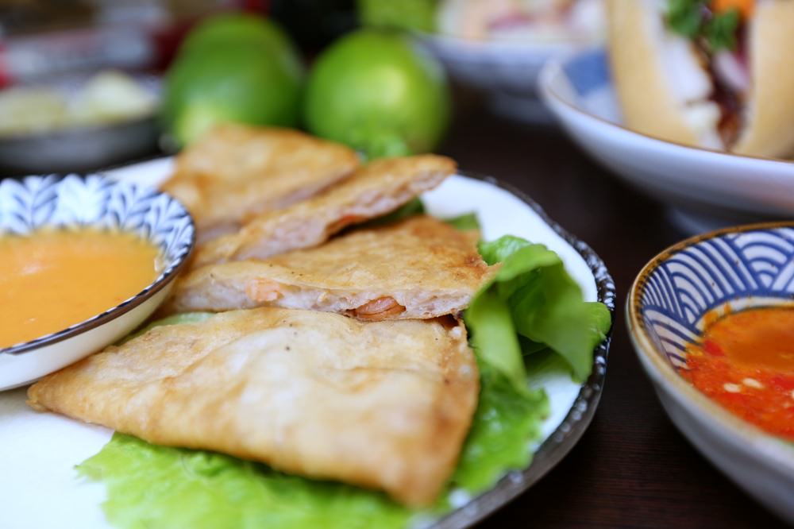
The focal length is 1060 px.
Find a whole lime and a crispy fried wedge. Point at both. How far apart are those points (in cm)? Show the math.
Whole lime: at (377, 94), depth ~ 40.0 cm
Crispy fried wedge: at (288, 394), depth ~ 21.5 cm
Gap in the image plane ~ 9.1 cm
Depth gap = 40.0 - 21.5 = 18.5 cm
Straight-line distance = sqrt(gap in the image plane**2 + depth gap**2) = sqrt(9.1**2 + 18.5**2) = 20.6 cm
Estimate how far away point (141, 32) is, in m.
0.579
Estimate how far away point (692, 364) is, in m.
0.234
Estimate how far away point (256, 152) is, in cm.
33.7
